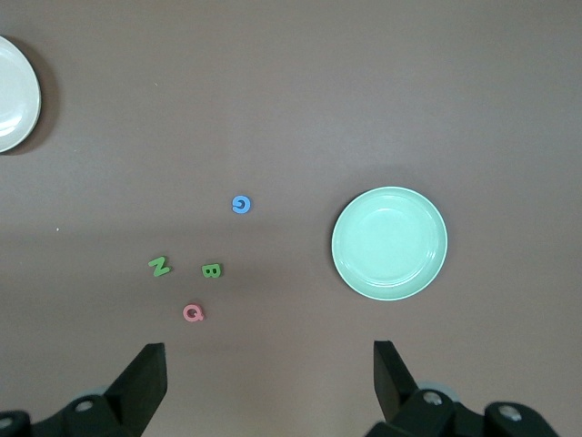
Operator: Tell me if the mint plate located at [388, 243] would slide into a 0.15m opening without touching the sides.
Robot: Nope.
